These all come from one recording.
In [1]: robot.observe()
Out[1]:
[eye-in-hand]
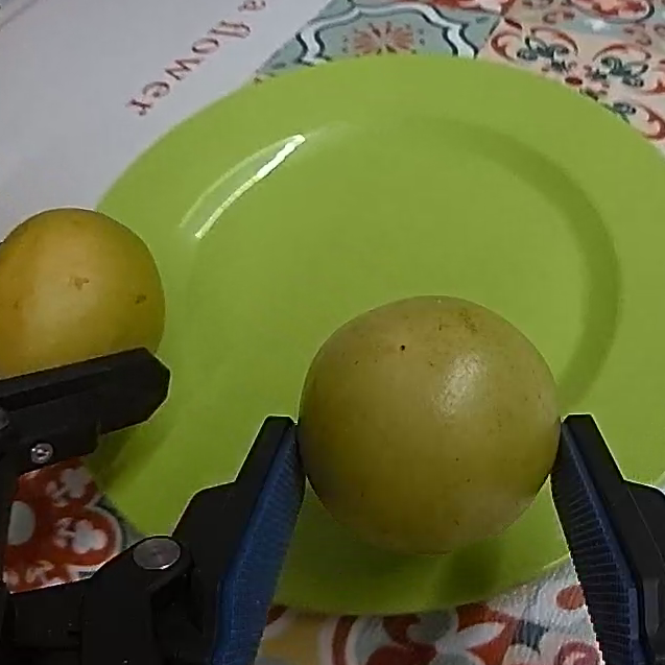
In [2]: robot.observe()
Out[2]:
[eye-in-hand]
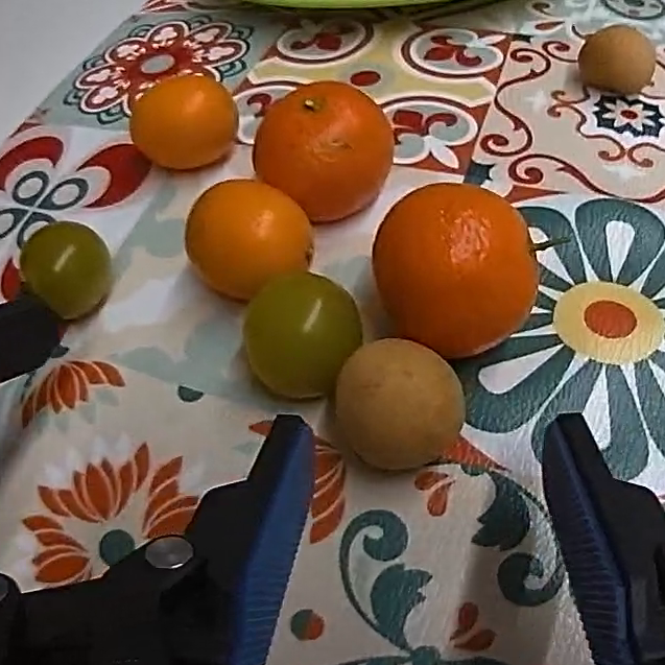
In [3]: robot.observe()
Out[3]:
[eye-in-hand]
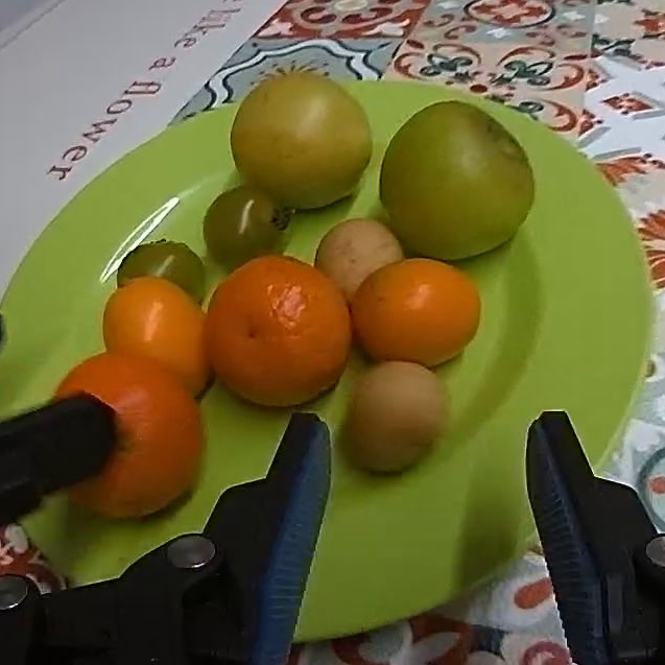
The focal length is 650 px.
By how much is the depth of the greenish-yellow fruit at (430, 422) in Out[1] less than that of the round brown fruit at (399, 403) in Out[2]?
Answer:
1.2 inches
